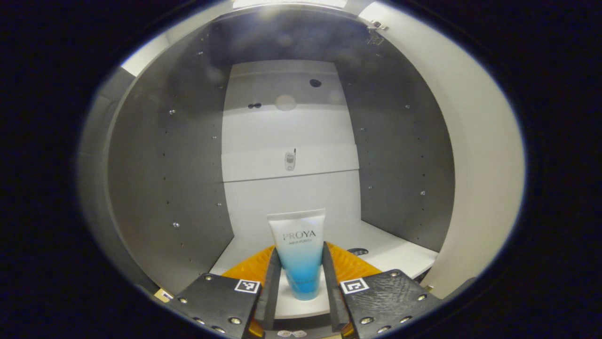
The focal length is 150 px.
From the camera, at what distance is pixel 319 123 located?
407mm

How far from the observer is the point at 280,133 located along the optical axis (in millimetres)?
386

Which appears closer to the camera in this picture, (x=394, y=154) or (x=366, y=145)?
(x=394, y=154)

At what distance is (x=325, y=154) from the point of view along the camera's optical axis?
40.2 cm

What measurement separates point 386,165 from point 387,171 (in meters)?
0.016

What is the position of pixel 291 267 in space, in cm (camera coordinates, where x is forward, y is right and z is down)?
(11.2, -0.7, 10.0)

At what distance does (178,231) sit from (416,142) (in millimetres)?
399

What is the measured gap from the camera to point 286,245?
114 mm

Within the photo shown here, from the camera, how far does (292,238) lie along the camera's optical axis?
11.5cm

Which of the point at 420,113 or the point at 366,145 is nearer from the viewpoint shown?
the point at 420,113

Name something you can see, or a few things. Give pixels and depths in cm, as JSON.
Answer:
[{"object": "white cabinet shelf", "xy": [400, 256], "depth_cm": 17.5}]

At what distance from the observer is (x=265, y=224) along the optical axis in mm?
361

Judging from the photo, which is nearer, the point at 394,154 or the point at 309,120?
the point at 394,154

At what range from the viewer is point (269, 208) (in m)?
0.366

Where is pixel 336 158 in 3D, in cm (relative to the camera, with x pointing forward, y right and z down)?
(40.6, 10.1, -4.0)

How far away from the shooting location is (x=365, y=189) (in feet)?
1.266

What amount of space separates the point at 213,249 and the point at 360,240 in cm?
31.2

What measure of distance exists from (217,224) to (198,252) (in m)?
0.108
